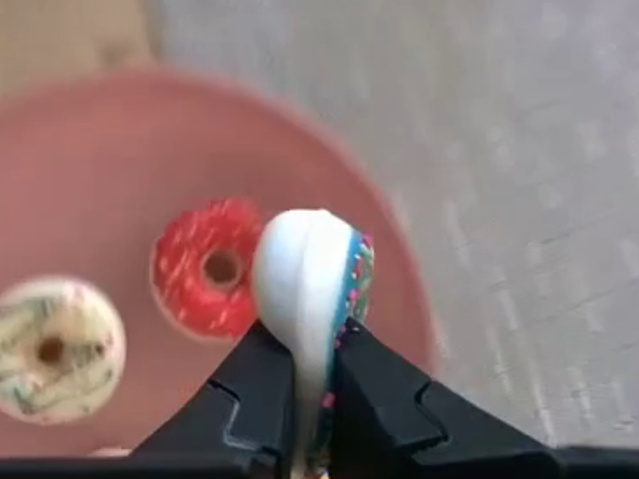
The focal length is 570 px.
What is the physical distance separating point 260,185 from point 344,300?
0.12m

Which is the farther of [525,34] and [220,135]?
[525,34]

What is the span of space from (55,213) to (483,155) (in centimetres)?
17.2

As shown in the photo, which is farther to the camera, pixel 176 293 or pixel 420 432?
pixel 176 293

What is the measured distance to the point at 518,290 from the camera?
246 millimetres

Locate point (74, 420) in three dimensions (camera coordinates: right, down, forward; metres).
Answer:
(-0.085, 0.063, 0.190)

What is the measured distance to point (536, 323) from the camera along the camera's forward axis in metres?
0.25

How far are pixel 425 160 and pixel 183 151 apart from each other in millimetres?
99

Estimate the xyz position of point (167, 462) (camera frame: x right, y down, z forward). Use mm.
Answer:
(-9, 14, 34)

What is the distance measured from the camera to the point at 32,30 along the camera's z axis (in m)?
0.20

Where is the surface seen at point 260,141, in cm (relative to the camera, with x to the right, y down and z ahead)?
(-2.1, -3.5, 20.3)

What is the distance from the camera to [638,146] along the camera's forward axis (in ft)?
0.88

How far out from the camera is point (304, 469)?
3.59 inches

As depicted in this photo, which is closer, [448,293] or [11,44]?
[11,44]

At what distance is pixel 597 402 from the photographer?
0.25 metres

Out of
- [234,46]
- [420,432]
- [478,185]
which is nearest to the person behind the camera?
[420,432]

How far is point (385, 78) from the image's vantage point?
238 mm

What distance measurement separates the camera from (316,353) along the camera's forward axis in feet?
0.30

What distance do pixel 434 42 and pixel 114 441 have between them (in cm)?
20.1

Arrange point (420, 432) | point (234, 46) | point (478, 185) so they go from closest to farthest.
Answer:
point (420, 432) < point (234, 46) < point (478, 185)

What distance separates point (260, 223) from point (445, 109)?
0.10m

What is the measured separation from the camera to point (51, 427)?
187 millimetres

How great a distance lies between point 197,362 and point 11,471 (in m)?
0.18
